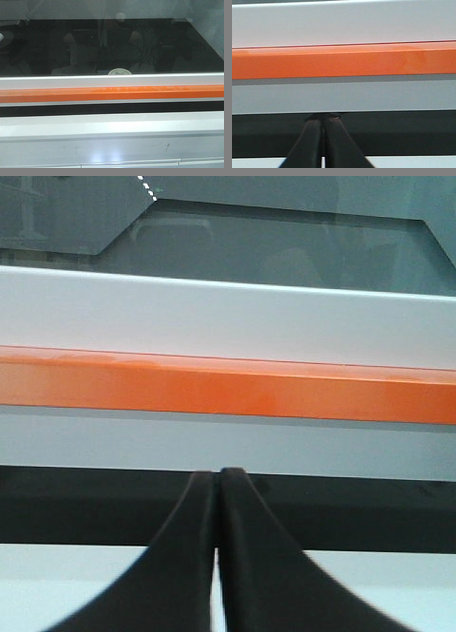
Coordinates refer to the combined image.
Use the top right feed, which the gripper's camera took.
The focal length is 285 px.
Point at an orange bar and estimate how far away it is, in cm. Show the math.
Position in the image: (321, 60)
Edges: (320, 45), (321, 76)
Apparent span = sqrt((321 - 320)**2 + (76 - 45)**2) = 31 px
Actual span ~ 2.7 cm
Distance = focal length * actual span / apparent span = 285 * 2.7 / 31 = 24.8 cm
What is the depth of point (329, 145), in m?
0.089
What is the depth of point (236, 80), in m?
0.248
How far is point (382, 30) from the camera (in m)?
0.240
